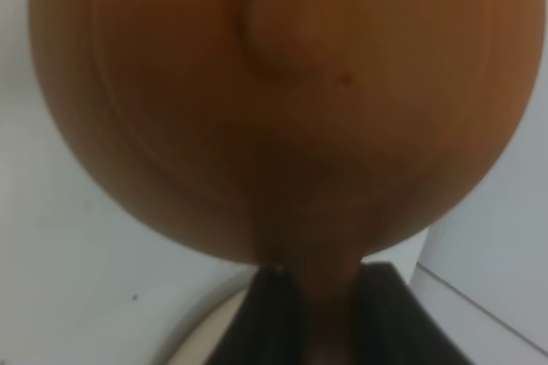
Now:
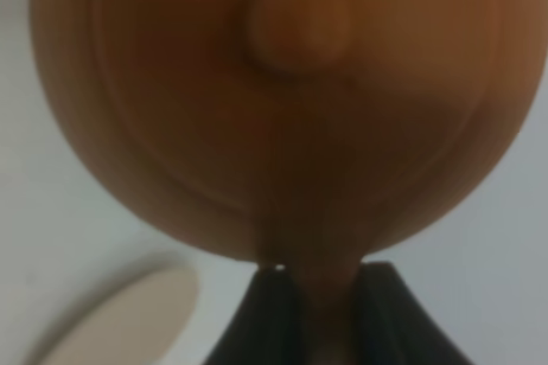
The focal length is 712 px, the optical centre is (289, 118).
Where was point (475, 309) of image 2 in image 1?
out of view
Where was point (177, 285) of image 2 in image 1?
hidden
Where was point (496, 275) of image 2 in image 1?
out of view
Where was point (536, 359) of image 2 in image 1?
out of view
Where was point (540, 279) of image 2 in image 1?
out of view
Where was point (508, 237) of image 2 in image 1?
out of view
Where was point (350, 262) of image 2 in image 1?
on the gripper
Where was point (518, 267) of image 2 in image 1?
out of view
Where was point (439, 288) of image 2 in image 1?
out of view
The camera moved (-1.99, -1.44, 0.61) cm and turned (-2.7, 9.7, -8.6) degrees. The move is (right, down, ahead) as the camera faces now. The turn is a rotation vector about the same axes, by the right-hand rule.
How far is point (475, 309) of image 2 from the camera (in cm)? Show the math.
Same point in image 1: out of view, so can't triangulate
Depth by eye: about 54.0 cm
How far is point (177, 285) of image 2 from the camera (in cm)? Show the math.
Same point in image 1: hidden, so can't triangulate
Depth by eye: about 38.6 cm
